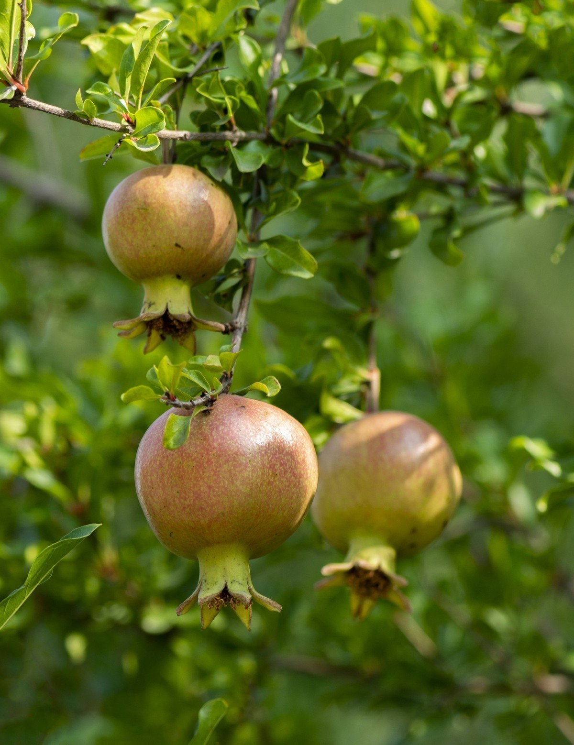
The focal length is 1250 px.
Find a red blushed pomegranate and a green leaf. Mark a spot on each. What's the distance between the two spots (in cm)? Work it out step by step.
Red blushed pomegranate: pixel (227, 495), depth ≈ 48.2 cm
Green leaf: pixel (146, 60), depth ≈ 51.4 cm
Offset across the image ≈ 17.9 cm
Depth offset = 51.4 - 48.2 = 3.2 cm
Total distance = √(offset across the image² + depth offset²) = √(17.9² + 3.2²) = 18.2 cm
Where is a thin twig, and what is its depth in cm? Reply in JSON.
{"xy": [249, 282], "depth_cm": 55.1}
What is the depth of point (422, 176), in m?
0.65
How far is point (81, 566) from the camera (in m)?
0.80
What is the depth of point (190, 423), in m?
0.49
